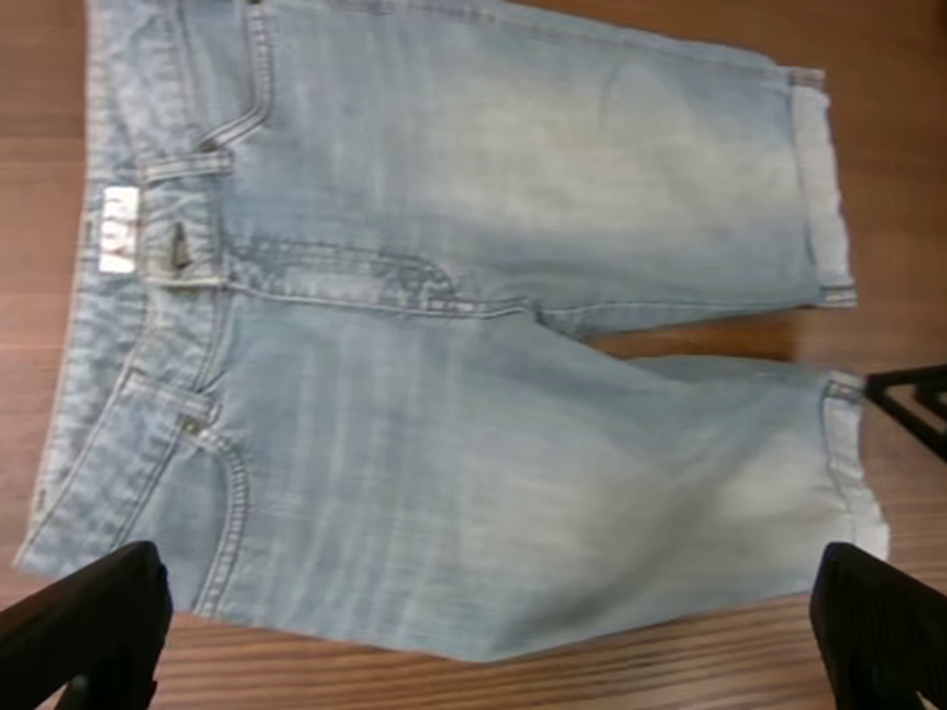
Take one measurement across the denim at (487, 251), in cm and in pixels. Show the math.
Real span ≈ 43.8 cm
Opposite edges: (440, 654), (516, 6)
Span in pixels = √((516 - 440)² + (654 - 6)²) = 652 px
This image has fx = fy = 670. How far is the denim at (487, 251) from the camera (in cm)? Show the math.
Depth = focal length · real span / span in pixels = 670 · 43.8 / 652 = 45.0 cm
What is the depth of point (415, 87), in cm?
45.0
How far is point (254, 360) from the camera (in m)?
0.394
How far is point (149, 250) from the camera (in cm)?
38.8
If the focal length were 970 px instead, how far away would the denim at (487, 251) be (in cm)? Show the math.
Depth = focal length · real span / span in pixels = 970 · 43.8 / 652 = 65.2 cm
